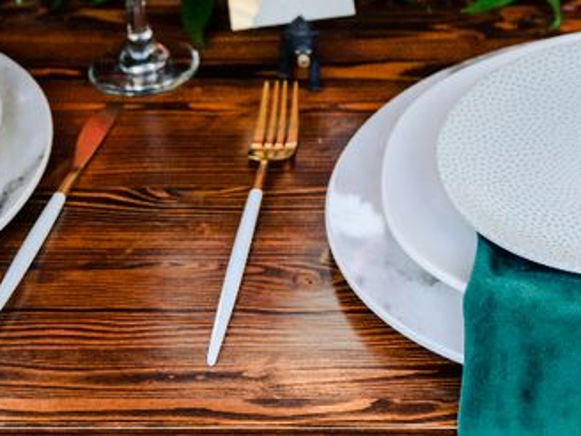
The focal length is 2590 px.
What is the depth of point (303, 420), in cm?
130.7
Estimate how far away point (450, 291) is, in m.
1.363
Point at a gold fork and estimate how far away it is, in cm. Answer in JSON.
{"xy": [263, 155], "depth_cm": 148.9}
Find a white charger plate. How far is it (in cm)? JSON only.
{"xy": [443, 307], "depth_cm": 135.2}
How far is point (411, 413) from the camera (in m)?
1.308
